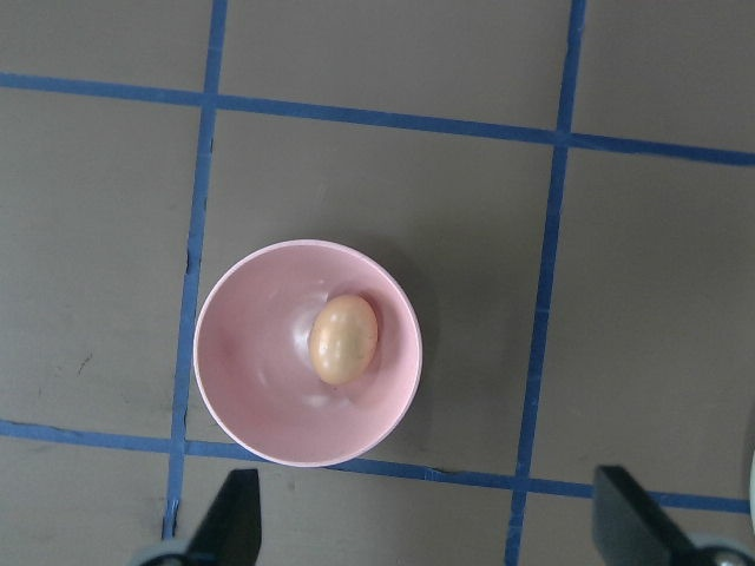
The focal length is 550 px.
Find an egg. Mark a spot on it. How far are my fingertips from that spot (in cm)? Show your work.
Where the fingertips would meet: pixel (422, 480), depth ≈ 16.0 cm
Egg: pixel (345, 329), depth ≈ 33.7 cm
Ahead = object depth − fingertip depth = 33.7 − 16.0 = 17.7 cm
Right of the fingertips ≈ -3.5 cm
Down from the fingertips ≈ -2.9 cm
Total distance = √(ahead² + right² + down²) = √(17.7² + (-3.5)² + (-2.9)²) = 18.3 cm
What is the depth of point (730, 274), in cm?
36.7
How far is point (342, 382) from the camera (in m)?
0.344
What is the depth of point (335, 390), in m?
0.366
